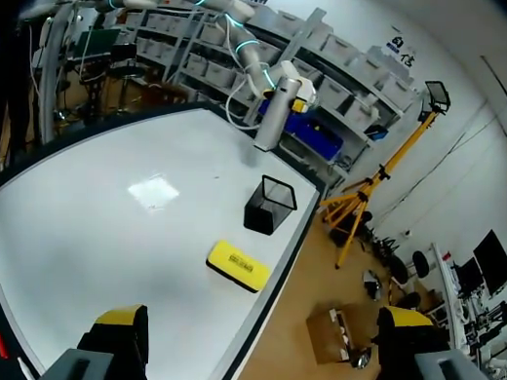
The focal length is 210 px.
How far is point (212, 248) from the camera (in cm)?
37.2
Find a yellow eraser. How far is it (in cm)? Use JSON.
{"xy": [226, 259], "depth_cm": 34.6}
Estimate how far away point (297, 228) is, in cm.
53.9
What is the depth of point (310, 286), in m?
1.491
